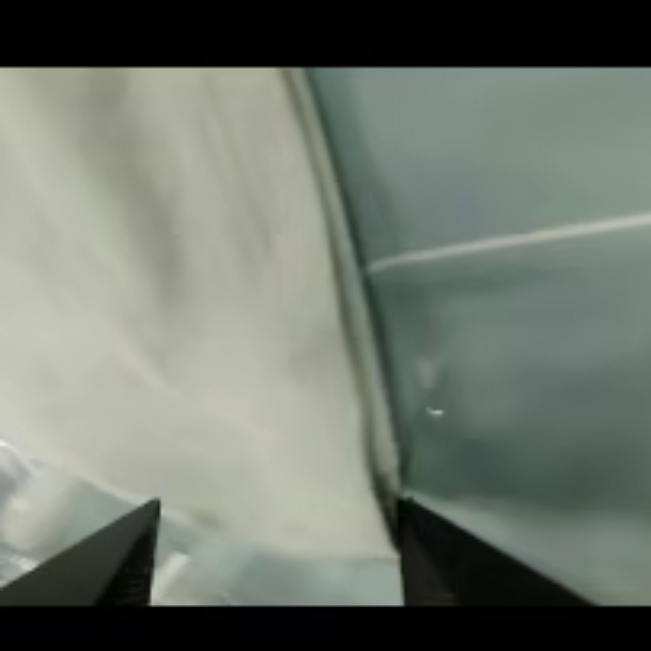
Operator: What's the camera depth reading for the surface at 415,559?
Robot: ~17.4 cm
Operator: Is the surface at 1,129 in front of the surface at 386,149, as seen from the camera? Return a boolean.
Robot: false
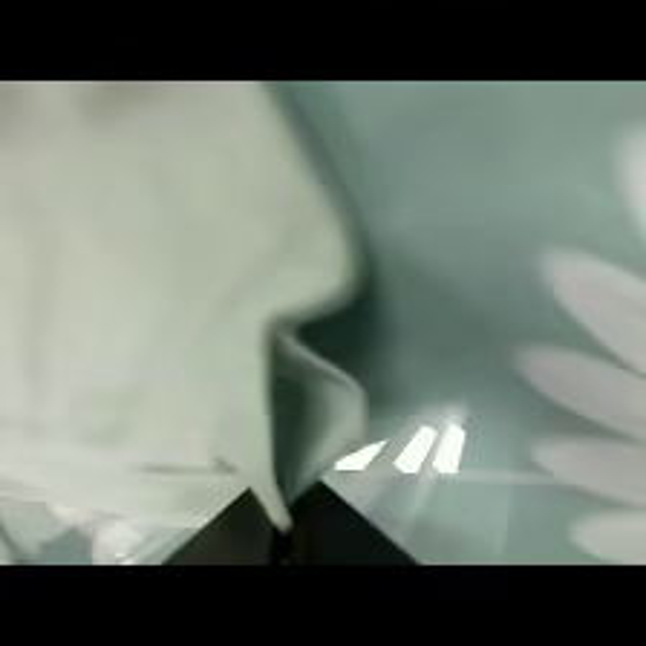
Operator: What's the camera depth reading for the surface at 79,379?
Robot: ~20.8 cm
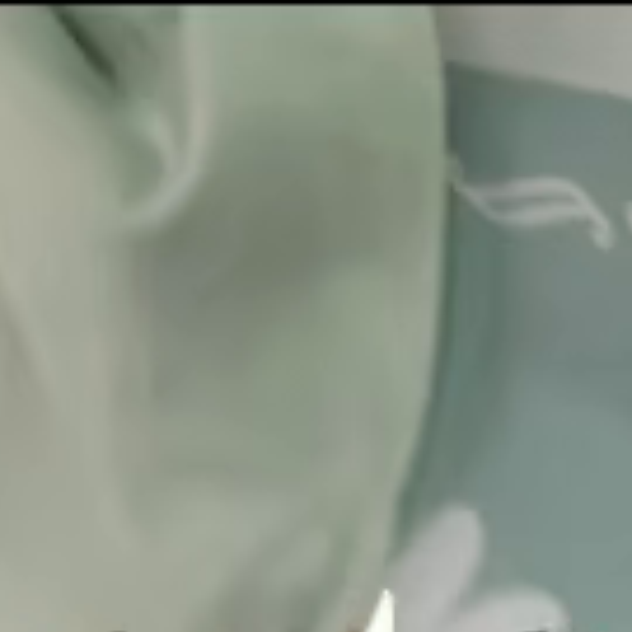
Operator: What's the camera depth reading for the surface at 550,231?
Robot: ~18.8 cm
